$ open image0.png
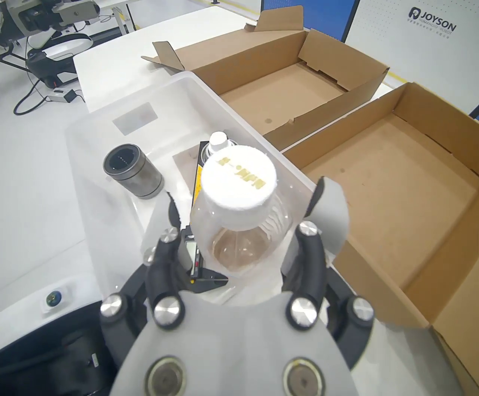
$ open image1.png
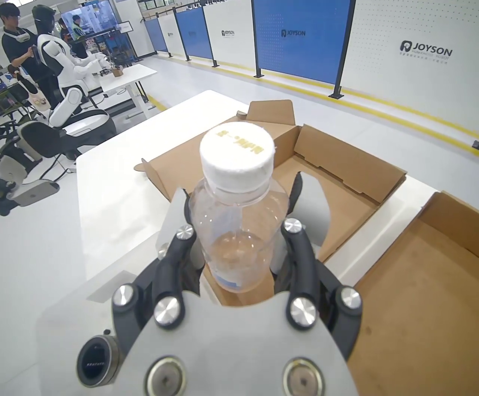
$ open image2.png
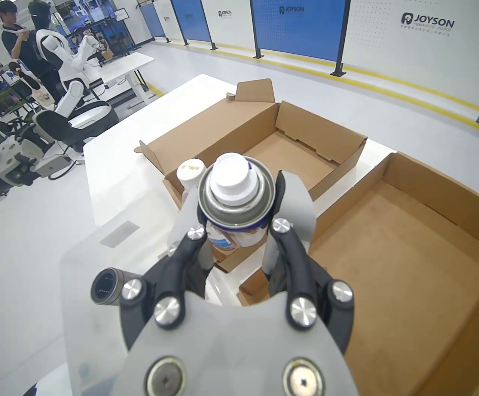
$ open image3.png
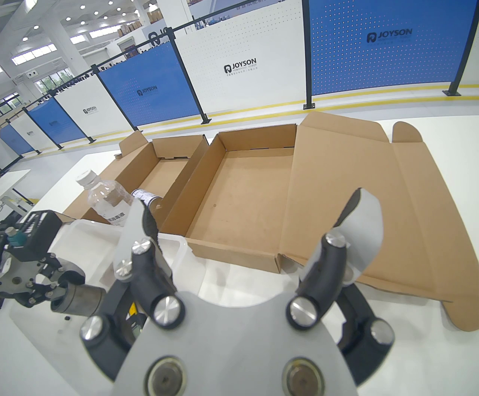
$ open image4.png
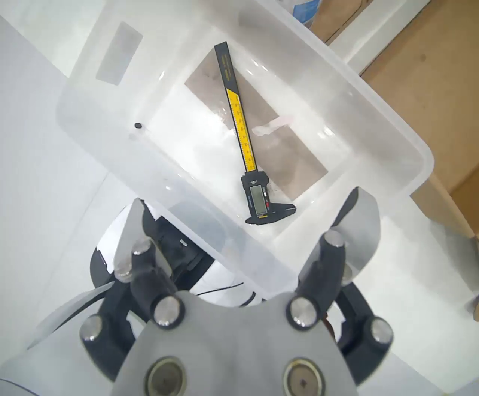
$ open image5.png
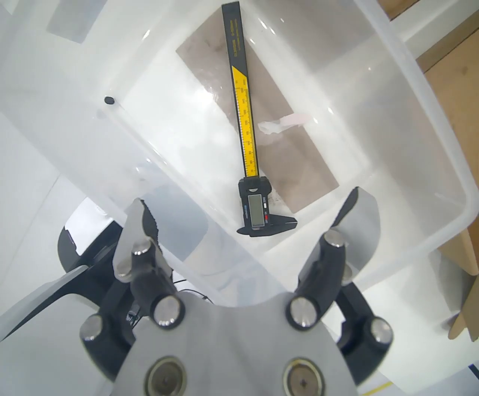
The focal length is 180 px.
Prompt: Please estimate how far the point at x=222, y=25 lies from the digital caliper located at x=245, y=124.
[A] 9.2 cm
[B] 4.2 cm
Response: [A]

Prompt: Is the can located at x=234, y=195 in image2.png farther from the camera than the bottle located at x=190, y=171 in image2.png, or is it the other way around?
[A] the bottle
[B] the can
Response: [A]

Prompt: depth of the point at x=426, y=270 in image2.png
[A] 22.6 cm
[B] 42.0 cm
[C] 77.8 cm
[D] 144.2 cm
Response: [A]

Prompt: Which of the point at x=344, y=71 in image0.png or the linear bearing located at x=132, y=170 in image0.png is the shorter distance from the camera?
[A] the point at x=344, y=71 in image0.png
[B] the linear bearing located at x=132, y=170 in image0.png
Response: [B]

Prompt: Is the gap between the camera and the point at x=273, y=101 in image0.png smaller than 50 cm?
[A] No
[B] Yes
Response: [B]

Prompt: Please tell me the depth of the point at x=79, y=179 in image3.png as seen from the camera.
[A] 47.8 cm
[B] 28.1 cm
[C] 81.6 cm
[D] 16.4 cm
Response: [B]

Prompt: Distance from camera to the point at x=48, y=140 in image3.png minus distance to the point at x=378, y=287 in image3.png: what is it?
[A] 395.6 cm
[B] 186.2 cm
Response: [A]

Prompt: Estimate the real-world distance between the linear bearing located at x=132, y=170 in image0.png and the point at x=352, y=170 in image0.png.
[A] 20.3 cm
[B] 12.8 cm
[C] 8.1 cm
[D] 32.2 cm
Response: [D]

